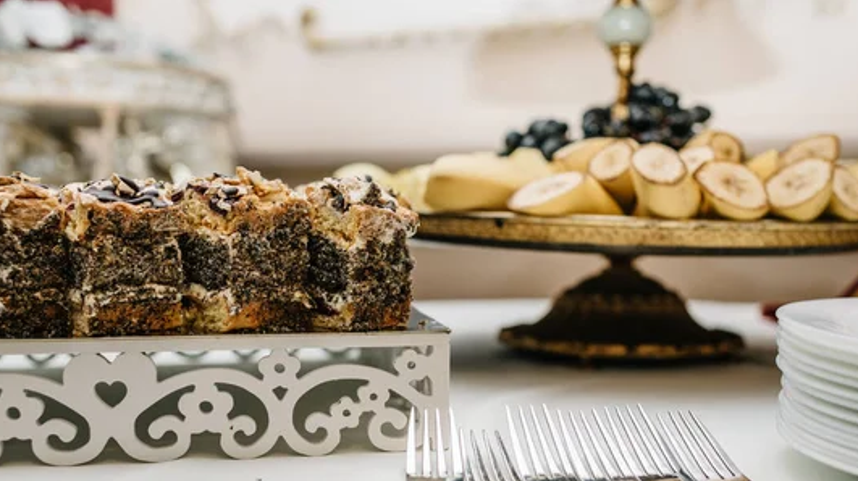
The pedestal base of stand seen at 619,323 — real length, in mm?
146 mm
The banana slice seen at 479,179 — real length, in mm?
71 mm
Width of the banana slice seen at 479,179 please. Give it in mm.
32 mm
Depth to the pedestal base of stand seen at 619,323, please. Give it in mm.
821 mm
